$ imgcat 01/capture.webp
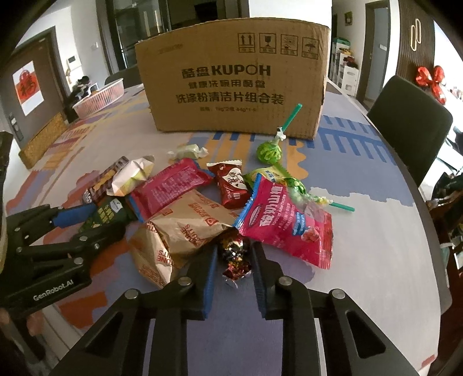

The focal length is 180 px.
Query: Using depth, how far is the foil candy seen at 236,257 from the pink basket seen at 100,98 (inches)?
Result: 28.5
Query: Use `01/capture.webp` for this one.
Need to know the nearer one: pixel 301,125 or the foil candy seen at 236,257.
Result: foil candy seen at 236,257
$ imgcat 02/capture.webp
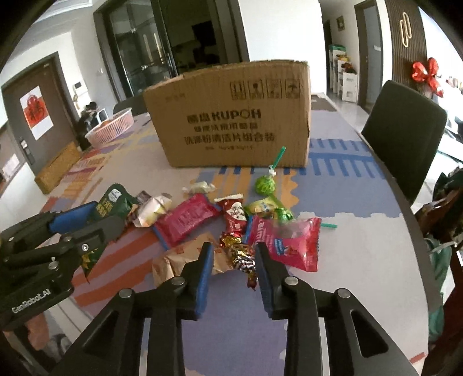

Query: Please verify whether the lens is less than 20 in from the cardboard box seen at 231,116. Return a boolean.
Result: true
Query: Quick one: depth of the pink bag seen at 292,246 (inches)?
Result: 5.6
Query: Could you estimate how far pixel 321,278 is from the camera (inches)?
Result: 5.5
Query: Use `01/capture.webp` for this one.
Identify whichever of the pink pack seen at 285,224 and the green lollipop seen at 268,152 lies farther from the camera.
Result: green lollipop
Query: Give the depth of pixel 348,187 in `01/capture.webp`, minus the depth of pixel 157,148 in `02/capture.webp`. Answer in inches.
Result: -9.2
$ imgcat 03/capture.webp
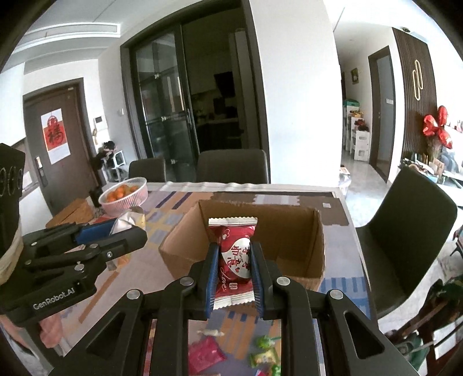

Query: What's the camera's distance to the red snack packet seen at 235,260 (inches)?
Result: 4.3
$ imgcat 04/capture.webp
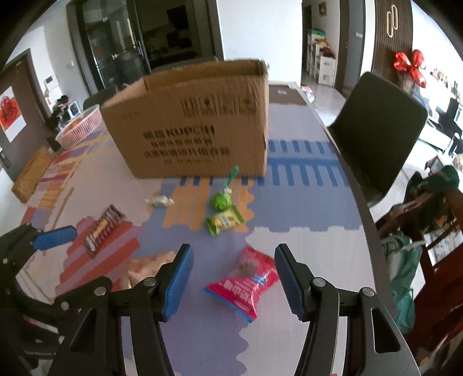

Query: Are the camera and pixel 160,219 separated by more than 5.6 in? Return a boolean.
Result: true
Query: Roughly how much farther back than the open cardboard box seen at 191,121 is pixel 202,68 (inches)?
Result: 2.2
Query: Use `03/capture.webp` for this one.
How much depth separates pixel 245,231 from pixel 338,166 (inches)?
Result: 44.4
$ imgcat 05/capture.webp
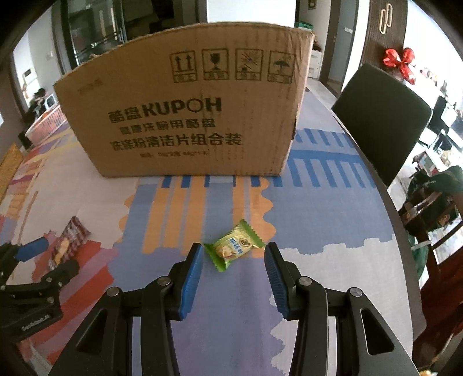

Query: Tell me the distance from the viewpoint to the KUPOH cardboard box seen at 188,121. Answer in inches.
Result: 5.1
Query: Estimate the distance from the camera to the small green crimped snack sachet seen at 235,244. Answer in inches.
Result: 5.3
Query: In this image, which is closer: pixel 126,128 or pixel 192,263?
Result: pixel 192,263
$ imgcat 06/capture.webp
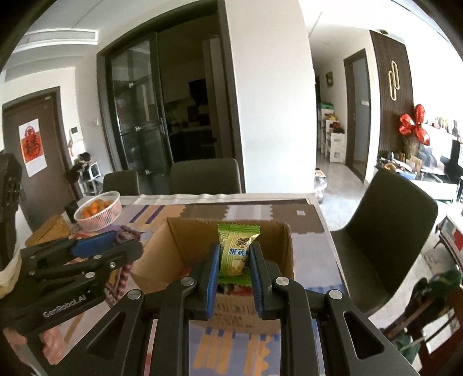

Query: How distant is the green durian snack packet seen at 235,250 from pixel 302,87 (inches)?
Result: 53.3
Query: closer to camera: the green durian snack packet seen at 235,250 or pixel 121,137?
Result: green durian snack packet seen at 235,250
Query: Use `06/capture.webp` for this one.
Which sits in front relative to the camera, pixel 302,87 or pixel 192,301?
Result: pixel 192,301
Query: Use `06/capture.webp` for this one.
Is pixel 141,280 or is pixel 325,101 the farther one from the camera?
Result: pixel 325,101
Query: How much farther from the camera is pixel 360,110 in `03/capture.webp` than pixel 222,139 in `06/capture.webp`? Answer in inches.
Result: 44.1
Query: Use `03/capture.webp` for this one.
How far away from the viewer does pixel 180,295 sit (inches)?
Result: 2.6
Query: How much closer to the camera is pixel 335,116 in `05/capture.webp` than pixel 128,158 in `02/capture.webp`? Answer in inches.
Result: 4.3
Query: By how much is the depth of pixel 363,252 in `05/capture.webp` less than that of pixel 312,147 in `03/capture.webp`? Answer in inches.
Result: 43.8
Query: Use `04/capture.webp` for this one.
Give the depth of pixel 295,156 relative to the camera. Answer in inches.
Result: 11.3
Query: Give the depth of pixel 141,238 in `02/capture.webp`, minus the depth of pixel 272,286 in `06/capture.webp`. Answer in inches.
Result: 5.2
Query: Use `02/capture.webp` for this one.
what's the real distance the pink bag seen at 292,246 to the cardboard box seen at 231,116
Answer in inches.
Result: 6.6
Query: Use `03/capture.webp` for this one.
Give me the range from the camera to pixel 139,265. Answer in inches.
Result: 15.7
